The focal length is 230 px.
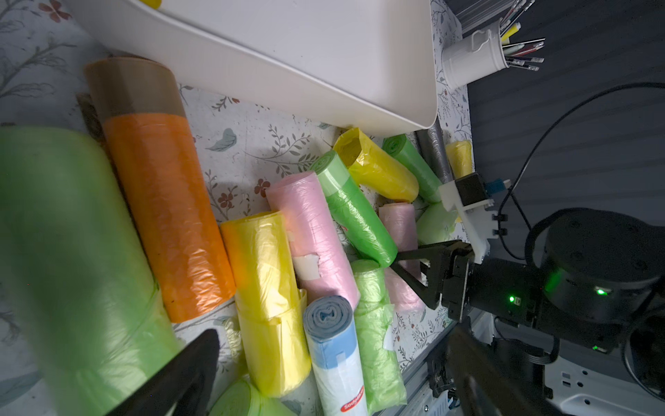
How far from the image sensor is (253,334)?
171 mm

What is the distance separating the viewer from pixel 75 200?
4.28 inches

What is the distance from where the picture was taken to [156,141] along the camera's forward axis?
0.135 metres

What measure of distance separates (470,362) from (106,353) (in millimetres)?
159

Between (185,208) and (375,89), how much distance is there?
12.23 inches

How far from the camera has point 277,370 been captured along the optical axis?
172 millimetres

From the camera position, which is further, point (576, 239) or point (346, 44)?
point (346, 44)

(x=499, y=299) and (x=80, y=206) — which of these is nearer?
(x=80, y=206)

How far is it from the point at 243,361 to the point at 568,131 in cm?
78.4

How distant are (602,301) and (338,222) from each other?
0.683 feet

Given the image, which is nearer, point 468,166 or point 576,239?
point 576,239

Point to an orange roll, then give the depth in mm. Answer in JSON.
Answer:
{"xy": [168, 216], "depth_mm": 138}

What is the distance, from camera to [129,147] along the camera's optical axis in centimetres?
13.0

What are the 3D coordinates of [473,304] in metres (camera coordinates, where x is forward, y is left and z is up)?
(0.243, -0.147, -0.095)

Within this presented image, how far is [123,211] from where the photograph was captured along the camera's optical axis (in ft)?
0.417

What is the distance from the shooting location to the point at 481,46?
48.1 centimetres

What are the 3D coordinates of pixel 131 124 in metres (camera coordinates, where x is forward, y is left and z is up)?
(0.129, 0.111, 0.043)

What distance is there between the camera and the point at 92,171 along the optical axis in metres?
0.116
